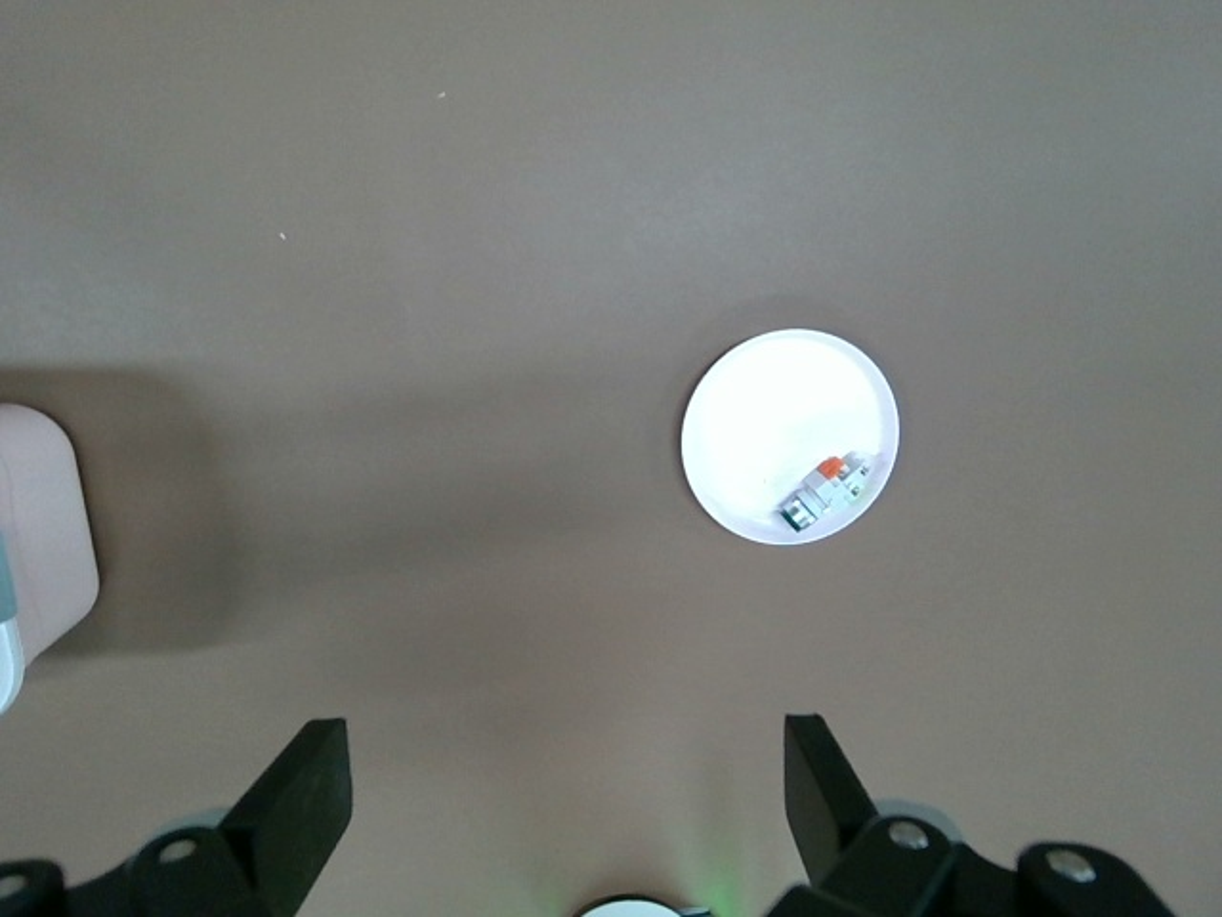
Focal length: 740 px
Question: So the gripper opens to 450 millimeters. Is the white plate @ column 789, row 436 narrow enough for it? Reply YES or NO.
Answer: YES

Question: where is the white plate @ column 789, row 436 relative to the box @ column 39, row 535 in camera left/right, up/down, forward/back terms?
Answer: right by 582 millimeters / up by 77 millimeters / forward by 83 millimeters

